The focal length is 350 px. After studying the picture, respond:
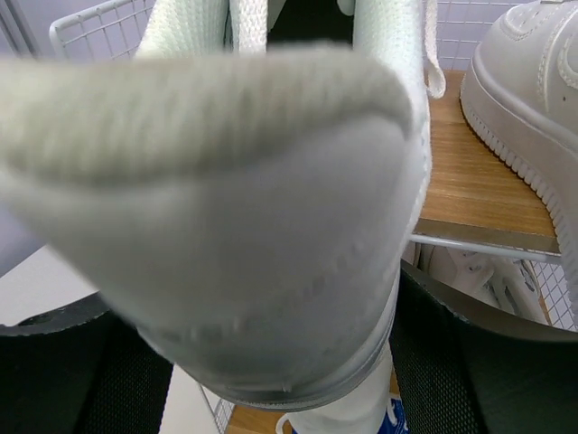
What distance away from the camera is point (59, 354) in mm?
64

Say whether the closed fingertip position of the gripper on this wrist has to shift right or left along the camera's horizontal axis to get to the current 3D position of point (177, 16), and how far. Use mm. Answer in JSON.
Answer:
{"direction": "left", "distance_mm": 23}

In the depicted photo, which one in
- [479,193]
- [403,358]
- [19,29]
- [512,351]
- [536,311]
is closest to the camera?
[512,351]

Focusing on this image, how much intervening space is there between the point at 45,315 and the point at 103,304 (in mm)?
12

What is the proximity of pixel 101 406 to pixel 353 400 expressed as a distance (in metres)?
0.160

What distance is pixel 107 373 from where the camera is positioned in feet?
0.266

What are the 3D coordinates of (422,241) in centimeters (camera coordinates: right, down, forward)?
(5.8, 1.1, 15.5)

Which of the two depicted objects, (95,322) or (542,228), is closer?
(95,322)

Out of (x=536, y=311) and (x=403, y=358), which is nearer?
(x=403, y=358)

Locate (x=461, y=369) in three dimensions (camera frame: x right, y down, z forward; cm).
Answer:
(3.8, 3.4, 7.8)

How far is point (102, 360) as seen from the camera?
3.10 inches

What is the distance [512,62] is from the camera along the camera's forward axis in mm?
169

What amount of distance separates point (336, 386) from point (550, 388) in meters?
0.058

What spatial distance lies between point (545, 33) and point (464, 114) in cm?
6.6

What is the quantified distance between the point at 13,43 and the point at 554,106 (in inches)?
29.87

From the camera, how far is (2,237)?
66.3 centimetres

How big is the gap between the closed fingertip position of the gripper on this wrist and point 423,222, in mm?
61

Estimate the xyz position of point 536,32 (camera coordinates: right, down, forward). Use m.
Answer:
(0.111, -0.084, 0.159)

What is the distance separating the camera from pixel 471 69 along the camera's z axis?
216 millimetres

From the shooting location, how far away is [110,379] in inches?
3.25

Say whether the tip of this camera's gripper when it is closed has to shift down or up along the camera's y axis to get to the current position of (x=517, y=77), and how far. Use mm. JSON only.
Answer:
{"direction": "up", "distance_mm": 83}

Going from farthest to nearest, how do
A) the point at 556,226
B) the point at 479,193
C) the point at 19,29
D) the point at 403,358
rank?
1. the point at 19,29
2. the point at 479,193
3. the point at 556,226
4. the point at 403,358

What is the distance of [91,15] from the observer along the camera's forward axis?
0.150m

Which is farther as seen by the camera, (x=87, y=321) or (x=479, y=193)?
(x=479, y=193)

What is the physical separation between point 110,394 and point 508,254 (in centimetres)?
15.1

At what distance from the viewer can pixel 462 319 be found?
7.8cm

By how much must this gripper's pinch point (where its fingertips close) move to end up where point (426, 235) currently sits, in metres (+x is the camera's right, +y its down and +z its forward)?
(0.062, -0.010, 0.003)
